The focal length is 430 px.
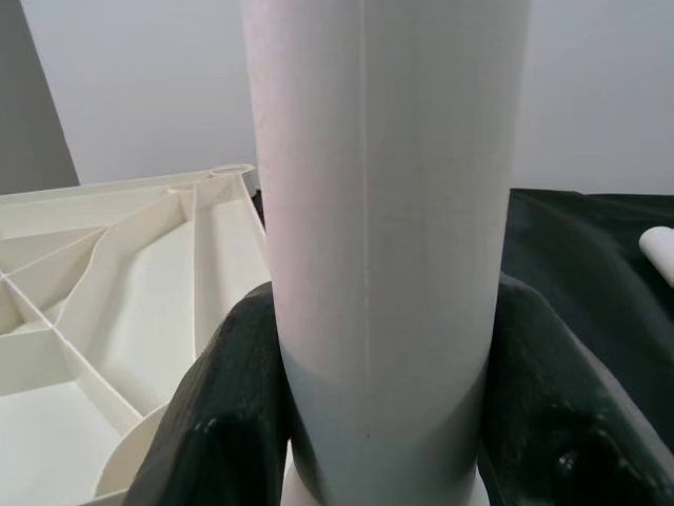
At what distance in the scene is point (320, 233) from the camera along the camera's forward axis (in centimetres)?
5.7

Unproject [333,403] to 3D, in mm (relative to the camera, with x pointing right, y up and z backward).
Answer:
(-1, -23, -62)

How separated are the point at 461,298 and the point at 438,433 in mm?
23

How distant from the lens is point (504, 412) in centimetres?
6.4

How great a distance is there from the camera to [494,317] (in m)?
0.066

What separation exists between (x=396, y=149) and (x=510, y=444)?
47mm

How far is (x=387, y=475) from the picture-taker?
0.213 ft

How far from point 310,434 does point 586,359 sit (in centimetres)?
4.3

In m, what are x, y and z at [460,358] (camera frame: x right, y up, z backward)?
(0.017, -0.016, -0.060)

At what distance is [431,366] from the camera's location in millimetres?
58

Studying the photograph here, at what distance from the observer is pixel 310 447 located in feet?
0.226

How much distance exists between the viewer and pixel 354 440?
6.4 cm

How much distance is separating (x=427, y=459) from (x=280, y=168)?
0.161ft

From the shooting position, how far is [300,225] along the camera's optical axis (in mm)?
58

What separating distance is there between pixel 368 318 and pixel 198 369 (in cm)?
2.8

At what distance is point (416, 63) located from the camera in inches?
2.02

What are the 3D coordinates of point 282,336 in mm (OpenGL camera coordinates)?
(-8, -14, -64)
